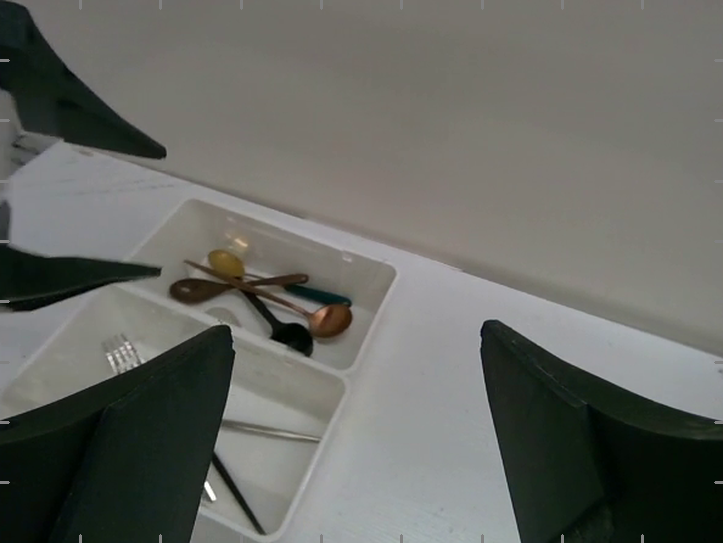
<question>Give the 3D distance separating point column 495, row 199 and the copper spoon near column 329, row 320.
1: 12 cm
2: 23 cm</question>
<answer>2</answer>
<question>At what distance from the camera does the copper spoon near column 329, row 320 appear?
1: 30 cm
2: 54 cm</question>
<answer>2</answer>
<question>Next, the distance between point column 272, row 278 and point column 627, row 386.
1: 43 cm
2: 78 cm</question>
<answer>1</answer>
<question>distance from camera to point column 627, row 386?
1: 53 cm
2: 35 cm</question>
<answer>1</answer>
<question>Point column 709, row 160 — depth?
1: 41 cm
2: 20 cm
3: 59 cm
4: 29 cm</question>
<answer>1</answer>
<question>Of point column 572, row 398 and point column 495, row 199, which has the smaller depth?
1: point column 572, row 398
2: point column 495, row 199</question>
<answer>1</answer>
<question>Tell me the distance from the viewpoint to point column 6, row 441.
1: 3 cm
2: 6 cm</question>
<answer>2</answer>
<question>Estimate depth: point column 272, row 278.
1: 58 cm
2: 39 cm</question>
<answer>1</answer>
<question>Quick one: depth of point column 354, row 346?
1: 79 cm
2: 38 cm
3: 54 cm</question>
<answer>3</answer>
